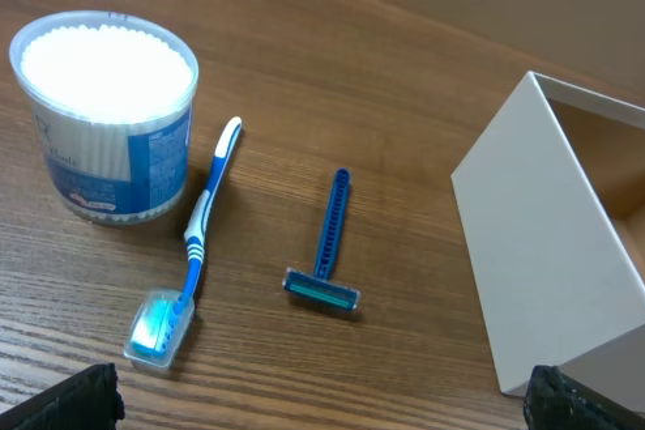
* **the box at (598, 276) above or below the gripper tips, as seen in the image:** above
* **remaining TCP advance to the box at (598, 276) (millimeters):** 97
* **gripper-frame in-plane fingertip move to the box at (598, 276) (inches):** 5.0 to the right; 1.2 down
